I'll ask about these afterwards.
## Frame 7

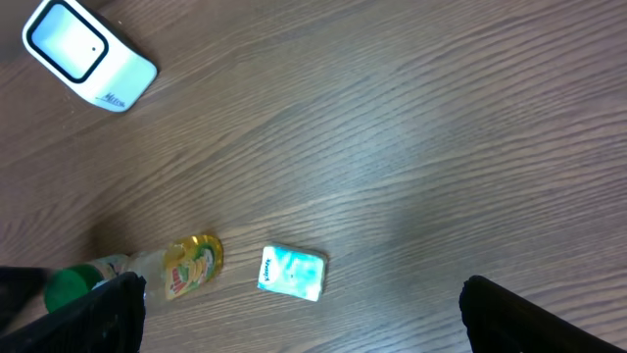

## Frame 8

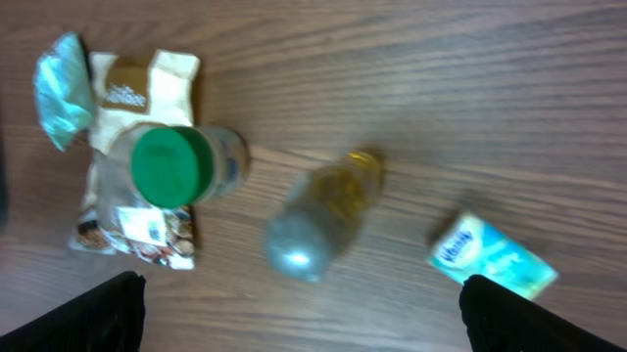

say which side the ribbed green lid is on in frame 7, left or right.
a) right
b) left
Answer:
b
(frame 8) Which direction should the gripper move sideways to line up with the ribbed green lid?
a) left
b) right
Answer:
a
